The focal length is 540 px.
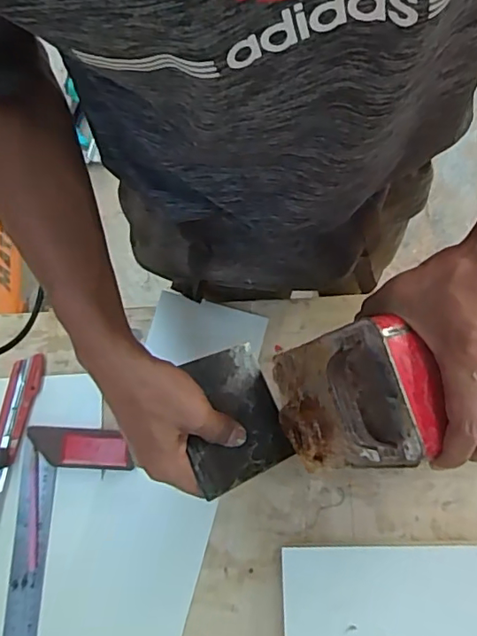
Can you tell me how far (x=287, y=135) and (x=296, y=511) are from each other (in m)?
0.431

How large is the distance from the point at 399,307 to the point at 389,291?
14mm

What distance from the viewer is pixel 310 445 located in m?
0.447

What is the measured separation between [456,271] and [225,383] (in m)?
0.213

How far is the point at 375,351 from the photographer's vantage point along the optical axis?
37.8 centimetres

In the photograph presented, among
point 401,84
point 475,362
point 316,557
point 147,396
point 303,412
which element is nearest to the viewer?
point 401,84

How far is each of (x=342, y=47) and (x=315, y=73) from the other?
0.061 feet

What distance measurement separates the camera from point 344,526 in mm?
594

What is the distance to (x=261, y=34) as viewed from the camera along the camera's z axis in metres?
0.226

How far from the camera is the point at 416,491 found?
60.0cm

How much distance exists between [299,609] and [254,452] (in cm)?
21.4

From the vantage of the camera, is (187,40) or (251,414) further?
(251,414)

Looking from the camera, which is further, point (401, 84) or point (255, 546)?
point (255, 546)

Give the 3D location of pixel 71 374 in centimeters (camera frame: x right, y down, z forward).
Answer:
(-19.0, 6.3, 63.0)

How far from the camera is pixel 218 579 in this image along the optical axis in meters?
0.589

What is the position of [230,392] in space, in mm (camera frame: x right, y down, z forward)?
(-6, 64, 470)

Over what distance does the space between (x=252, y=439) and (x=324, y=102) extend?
0.287m

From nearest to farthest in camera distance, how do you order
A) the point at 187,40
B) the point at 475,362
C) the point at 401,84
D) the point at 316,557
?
1. the point at 187,40
2. the point at 401,84
3. the point at 475,362
4. the point at 316,557

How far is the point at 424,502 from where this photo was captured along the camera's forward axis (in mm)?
596

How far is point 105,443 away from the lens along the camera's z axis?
605 millimetres

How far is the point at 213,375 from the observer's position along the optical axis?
0.466m

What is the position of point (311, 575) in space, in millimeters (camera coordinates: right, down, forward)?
(75, 264, 573)
